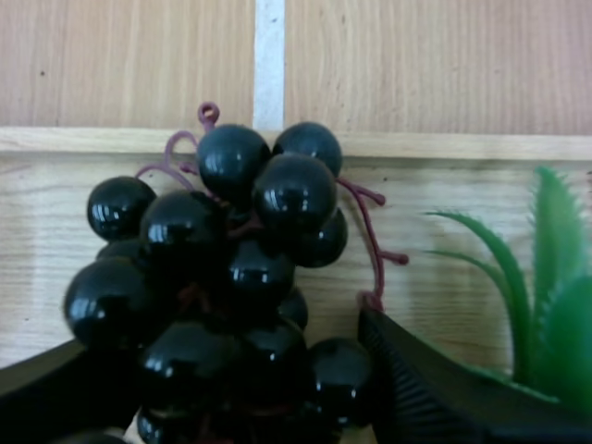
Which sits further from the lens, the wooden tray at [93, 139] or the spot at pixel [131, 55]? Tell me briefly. The spot at pixel [131, 55].
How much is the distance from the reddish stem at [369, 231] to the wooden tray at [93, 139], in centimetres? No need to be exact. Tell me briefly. About 10 cm.
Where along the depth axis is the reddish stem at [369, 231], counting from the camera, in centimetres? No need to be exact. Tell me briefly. Somewhere near 13 cm.
